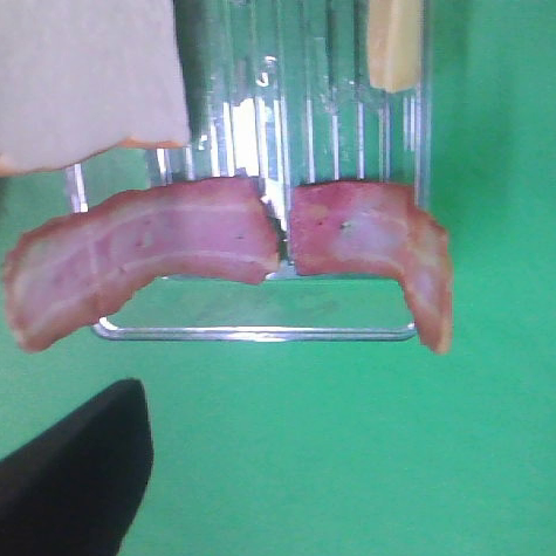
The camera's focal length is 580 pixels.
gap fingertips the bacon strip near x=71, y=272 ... 0.142 meters.
